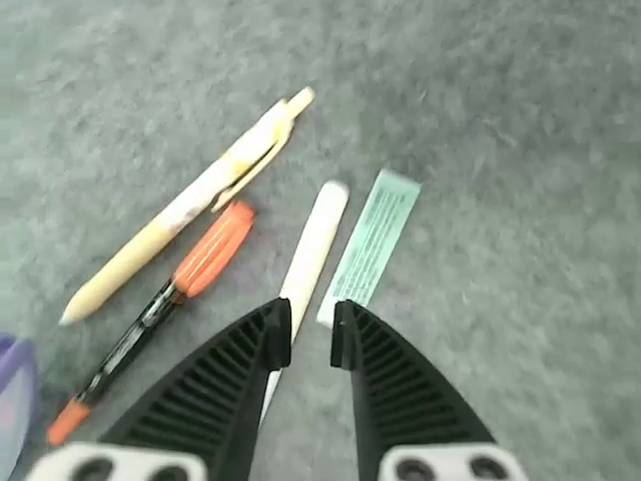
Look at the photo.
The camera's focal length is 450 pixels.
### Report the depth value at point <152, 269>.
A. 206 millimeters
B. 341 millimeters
A.

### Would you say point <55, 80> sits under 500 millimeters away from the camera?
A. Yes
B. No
A.

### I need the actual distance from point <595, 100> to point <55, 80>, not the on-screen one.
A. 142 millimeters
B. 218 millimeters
B.

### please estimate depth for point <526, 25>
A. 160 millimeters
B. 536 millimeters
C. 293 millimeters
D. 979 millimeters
A.

